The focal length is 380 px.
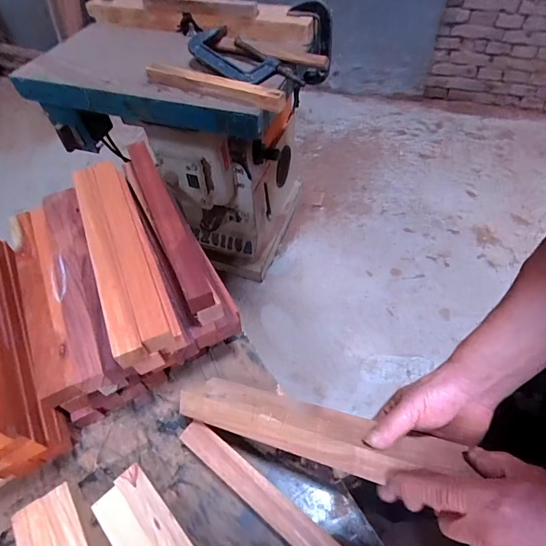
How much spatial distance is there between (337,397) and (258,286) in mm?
489

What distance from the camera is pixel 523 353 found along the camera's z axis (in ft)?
1.180

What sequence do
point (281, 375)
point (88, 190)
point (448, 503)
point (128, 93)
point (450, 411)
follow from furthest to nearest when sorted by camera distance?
point (281, 375)
point (128, 93)
point (88, 190)
point (450, 411)
point (448, 503)

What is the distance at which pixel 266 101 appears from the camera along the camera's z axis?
734mm

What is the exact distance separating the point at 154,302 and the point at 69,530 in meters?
0.251

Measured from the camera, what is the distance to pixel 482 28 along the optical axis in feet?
5.974

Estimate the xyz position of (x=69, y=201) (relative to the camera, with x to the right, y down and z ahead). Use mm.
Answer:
(-304, -107, 570)

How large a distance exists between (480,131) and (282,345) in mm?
1613

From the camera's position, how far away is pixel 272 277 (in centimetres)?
147.4

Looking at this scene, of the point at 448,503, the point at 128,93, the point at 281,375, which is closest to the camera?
the point at 448,503

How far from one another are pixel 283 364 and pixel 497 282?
873 millimetres

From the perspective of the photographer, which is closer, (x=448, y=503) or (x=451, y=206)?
(x=448, y=503)

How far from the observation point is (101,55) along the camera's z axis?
949 millimetres

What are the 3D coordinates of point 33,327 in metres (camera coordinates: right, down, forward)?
(-0.299, 0.068, 0.475)

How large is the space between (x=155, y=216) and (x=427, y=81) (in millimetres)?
2135

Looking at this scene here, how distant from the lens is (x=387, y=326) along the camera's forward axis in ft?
4.488

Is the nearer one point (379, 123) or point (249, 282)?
point (249, 282)

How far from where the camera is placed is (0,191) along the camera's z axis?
1711 millimetres

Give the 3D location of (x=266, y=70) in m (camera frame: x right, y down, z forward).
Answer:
(-0.013, -0.442, 0.833)

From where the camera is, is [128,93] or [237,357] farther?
[128,93]

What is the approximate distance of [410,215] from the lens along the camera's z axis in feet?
5.496

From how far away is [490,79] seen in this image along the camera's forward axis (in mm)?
1975

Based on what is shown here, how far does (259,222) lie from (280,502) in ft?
3.713
